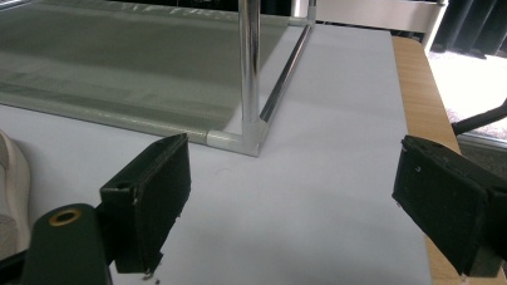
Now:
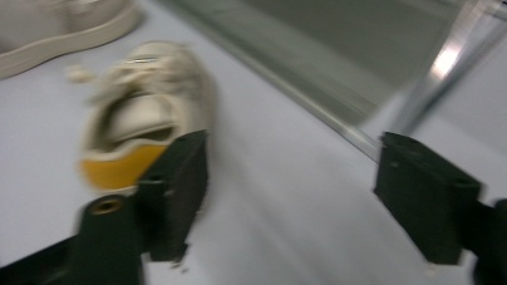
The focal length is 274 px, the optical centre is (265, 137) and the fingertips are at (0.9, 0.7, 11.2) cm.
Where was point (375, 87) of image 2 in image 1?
[223, 93]
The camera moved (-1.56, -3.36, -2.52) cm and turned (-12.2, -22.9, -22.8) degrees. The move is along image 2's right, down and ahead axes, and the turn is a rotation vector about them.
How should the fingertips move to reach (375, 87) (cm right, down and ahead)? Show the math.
Same point in image 1: (223, 93)
Lens distortion: small
Without the rotation = (223, 93) rotated by (12.2, 22.9, 22.8) degrees = (368, 37)
Disparity in y = 37 - 87 = -50 px
Pixels from centre = 37 - 137 = -100 px
Depth = (focal length × move down - pixels from centre × move ahead) / disparity = (274 × (-3.36) - (-100) × (-2.52)) / (-50) = (-920.64 - 252) / (-50) = -1172.64 / (-50) = 23.5 cm
Right of the camera = (x - centre x) × depth / focal length = (375 - 265) × 23.5 / 274 = 9.4 cm
Down from the camera = (y - centre y) × depth / focal length = (87 - 137) × 23.5 / 274 = -4.3 cm
From the fingertips = (right, down, depth) - fingertips = (9.4, -4.3, 23.5) - (0.9, 0.7, 11.2) = (8.5, -5.0, 12.3) cm
If I closed now, would that point be between the fingertips? no
